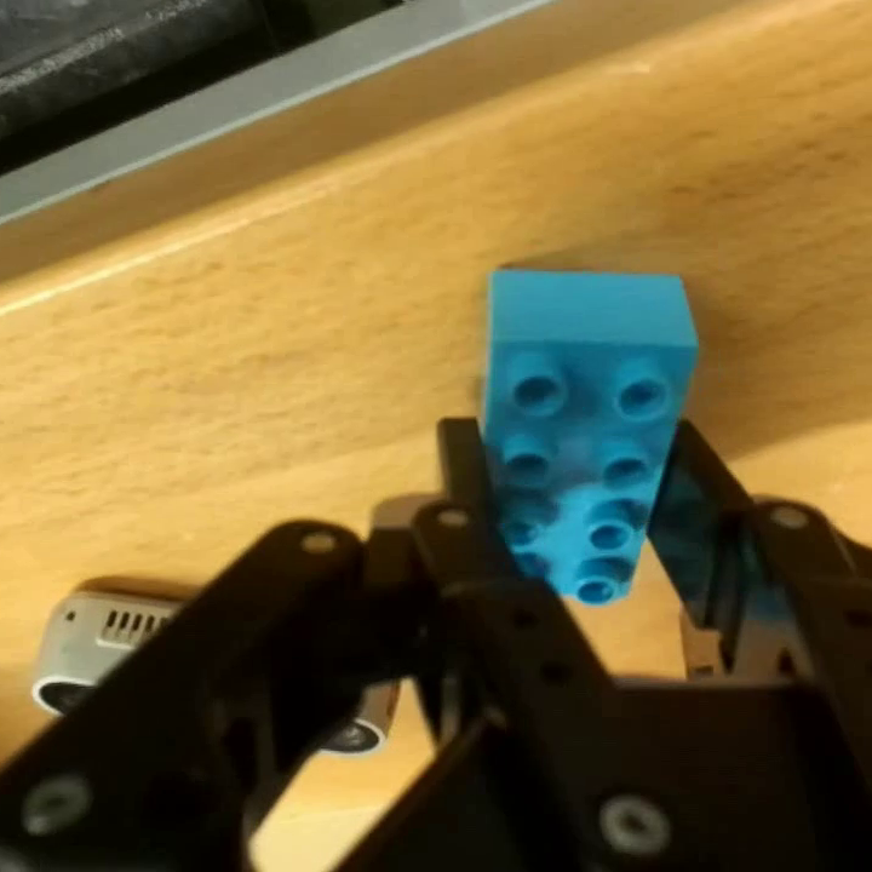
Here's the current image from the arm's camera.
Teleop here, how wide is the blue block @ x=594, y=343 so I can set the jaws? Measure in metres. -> roughly 0.031 metres
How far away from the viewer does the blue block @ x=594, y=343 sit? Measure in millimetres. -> Close to 134 millimetres.
